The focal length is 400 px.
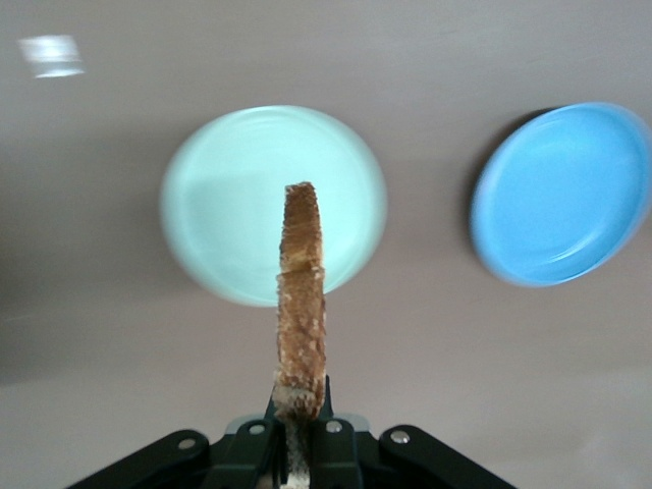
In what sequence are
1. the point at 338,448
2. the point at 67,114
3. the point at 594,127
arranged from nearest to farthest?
the point at 338,448 < the point at 67,114 < the point at 594,127

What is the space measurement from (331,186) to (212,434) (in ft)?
1.17

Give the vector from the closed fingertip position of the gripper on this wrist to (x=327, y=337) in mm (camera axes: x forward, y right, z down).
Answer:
(305, 8, 43)

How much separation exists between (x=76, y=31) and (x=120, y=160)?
0.353 feet

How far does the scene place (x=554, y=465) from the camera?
61.8 centimetres

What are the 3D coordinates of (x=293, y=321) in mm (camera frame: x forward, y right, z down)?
(130, -12, 24)

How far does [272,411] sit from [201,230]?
0.29m

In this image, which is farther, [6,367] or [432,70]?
[6,367]

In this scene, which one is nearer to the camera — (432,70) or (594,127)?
(432,70)

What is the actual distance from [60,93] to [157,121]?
8.1cm

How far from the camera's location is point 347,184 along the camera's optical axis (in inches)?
15.35

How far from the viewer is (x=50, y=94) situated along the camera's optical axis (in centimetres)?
34.0

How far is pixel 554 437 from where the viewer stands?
1.943ft

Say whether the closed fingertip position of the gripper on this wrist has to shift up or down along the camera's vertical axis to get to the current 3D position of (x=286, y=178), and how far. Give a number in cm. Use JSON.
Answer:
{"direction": "up", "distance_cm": 13.1}

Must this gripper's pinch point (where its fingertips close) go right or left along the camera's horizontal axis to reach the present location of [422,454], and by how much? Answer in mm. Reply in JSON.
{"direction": "right", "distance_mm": 34}

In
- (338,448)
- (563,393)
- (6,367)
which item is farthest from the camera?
(563,393)

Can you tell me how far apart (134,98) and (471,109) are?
1.040ft

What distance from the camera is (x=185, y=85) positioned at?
351mm

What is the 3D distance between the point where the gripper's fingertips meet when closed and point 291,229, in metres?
0.07

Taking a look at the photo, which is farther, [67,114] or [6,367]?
[6,367]

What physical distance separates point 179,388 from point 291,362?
0.41 metres

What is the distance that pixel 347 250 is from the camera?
16.27 inches

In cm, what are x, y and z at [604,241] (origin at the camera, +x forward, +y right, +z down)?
(44.8, 31.5, -0.8)

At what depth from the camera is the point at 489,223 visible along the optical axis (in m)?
0.42

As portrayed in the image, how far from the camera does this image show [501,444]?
0.58 metres

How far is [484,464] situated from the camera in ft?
1.95

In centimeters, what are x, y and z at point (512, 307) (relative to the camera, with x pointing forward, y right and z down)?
(48.9, 22.9, 7.2)
